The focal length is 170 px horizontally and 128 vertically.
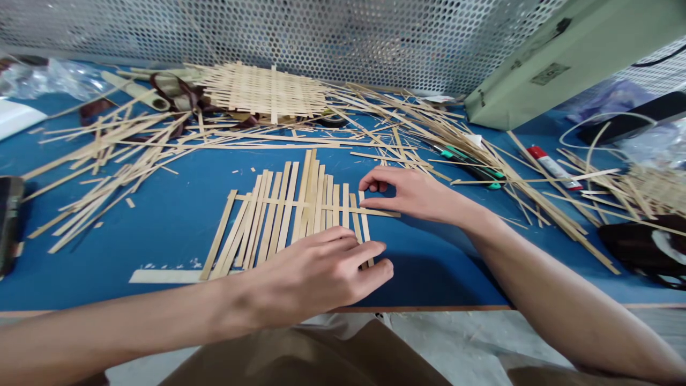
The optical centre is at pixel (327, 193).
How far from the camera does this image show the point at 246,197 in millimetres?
253

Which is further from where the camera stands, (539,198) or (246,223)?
(539,198)

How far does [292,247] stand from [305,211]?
0.294ft

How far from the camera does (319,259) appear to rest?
5.56 inches

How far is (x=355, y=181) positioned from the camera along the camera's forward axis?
0.282 metres

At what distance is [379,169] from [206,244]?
0.268 meters

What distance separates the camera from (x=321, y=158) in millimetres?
309

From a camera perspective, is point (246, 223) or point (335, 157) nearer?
point (246, 223)

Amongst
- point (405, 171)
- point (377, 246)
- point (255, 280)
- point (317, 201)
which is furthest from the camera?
point (317, 201)

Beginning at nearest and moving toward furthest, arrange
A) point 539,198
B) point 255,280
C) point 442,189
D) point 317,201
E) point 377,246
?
point 255,280 < point 377,246 < point 442,189 < point 317,201 < point 539,198

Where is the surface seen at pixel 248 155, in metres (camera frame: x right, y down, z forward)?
(-0.139, -0.088, 0.297)

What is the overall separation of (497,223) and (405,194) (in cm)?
9.8

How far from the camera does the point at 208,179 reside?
10.43 inches

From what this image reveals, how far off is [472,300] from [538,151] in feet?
1.398

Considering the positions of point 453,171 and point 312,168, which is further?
point 453,171

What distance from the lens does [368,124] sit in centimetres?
37.0

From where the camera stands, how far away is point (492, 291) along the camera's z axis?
223mm

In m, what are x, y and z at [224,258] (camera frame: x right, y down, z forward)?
(-0.128, 0.106, 0.210)

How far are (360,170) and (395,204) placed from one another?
0.110 metres

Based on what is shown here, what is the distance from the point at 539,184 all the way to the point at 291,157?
1.597ft

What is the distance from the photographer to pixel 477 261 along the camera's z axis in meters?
0.238

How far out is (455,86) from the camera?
0.420 m

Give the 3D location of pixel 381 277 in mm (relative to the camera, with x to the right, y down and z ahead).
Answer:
(47, 96, 147)
